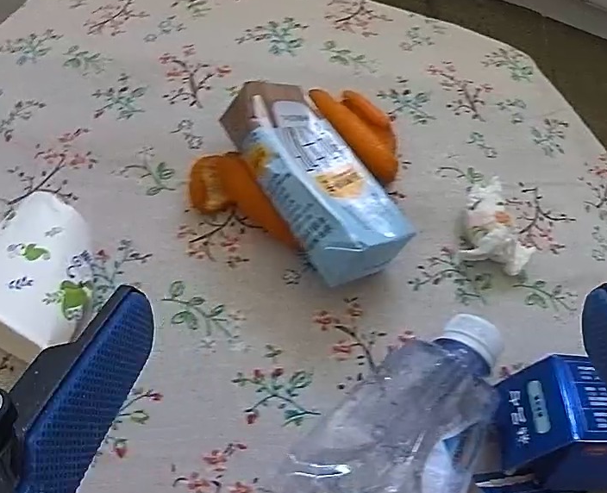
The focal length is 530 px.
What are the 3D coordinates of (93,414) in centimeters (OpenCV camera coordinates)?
(-3.8, 3.2, 8.8)

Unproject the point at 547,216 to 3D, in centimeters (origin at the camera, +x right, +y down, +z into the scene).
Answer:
(16.4, -1.6, 33.5)

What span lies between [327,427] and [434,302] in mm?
102

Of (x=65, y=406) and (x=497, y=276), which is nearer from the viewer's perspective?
(x=65, y=406)

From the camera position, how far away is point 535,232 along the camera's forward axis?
1.072ft

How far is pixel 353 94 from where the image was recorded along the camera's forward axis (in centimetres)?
34.4

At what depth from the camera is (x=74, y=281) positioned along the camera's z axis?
0.839 ft

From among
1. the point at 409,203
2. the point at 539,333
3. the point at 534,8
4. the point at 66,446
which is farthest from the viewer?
the point at 534,8

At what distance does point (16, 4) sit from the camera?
22.11 inches

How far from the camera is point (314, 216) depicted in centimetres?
26.7

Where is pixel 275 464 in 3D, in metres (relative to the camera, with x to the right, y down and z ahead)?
(-0.016, 0.107, 0.244)

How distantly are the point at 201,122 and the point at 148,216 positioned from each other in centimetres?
7.3

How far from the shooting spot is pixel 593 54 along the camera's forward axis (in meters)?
0.866

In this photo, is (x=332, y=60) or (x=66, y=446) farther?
(x=332, y=60)

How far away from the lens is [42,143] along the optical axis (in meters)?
0.318

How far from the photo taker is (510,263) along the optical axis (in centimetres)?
30.0

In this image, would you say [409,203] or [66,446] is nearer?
[66,446]

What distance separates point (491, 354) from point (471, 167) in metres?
0.152

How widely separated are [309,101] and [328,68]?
0.066 m

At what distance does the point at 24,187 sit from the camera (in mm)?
305

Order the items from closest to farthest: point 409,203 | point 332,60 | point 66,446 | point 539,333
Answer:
point 66,446
point 539,333
point 409,203
point 332,60

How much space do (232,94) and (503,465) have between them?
280 millimetres

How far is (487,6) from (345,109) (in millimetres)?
752
